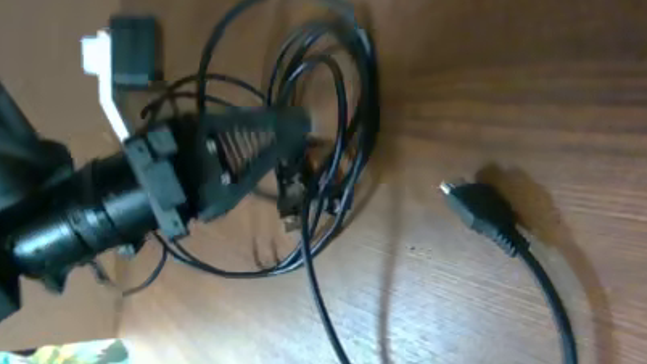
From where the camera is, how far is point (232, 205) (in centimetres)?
31.7

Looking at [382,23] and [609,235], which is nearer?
[609,235]

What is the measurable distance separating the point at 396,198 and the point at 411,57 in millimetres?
85

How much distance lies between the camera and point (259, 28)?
0.484 metres

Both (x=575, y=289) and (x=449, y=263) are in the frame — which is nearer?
(x=575, y=289)

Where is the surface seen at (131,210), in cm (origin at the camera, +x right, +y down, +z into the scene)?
(-11.5, 1.7, 30.0)

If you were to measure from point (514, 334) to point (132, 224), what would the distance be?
8.50 inches

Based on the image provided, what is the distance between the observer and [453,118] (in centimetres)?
29.9

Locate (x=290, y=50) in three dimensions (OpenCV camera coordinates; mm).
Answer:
(-29, -108, 439)

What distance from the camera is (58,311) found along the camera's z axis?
0.903m

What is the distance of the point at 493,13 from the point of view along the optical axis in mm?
280

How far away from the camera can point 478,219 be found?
0.265m

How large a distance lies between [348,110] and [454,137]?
0.309ft

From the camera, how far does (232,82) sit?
52.8cm

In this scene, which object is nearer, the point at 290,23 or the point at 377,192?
the point at 377,192

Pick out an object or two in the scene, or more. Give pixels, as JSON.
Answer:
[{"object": "cables", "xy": [369, 87]}]

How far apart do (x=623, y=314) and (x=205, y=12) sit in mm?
515

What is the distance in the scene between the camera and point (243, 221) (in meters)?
0.506
